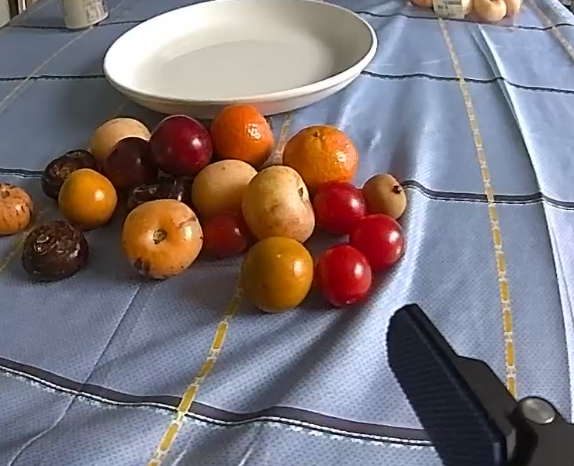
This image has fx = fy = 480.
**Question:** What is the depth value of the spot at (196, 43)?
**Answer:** Roughly 18.7 in from the viewpoint.

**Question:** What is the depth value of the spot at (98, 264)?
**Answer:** Roughly 10.7 in from the viewpoint.

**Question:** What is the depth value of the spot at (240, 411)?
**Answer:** Roughly 8.2 in from the viewpoint.

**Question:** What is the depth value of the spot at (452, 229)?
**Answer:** Roughly 11.2 in from the viewpoint.

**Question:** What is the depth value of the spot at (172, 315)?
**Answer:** Roughly 9.8 in from the viewpoint.

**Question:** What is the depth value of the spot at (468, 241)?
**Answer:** Roughly 10.9 in from the viewpoint.

